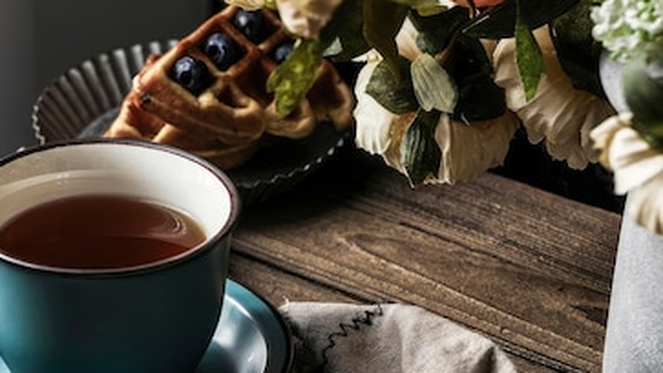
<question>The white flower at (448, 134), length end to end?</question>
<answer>~0.06 m</answer>
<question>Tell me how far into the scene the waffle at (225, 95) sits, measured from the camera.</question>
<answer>~1.13 m</answer>
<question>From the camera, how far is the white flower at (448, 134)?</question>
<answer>~0.85 m</answer>
